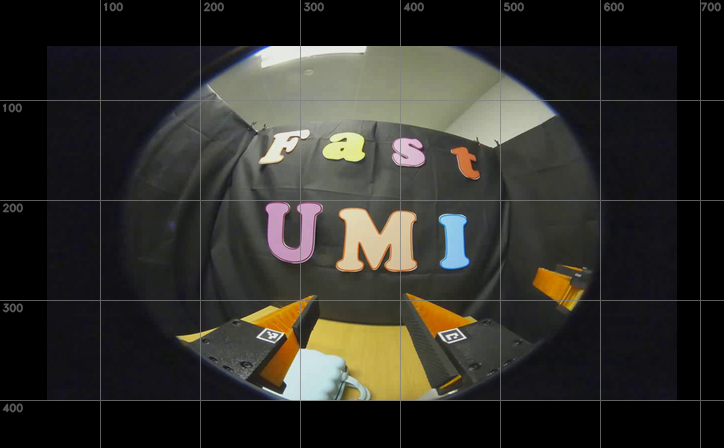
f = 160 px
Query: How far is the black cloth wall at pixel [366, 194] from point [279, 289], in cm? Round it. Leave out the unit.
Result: 67
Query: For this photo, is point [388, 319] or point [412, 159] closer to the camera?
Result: point [388, 319]
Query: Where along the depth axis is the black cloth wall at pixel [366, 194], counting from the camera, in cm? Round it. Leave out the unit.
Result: 70
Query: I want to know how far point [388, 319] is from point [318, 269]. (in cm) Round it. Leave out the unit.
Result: 43
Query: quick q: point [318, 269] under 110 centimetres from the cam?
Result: Yes
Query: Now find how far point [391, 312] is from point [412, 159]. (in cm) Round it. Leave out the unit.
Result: 86
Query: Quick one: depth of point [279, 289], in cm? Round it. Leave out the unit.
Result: 65
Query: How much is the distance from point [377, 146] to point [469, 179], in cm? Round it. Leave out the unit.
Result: 55
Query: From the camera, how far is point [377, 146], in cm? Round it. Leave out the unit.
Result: 74
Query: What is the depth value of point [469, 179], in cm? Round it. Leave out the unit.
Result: 73
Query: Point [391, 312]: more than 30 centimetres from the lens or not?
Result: Yes
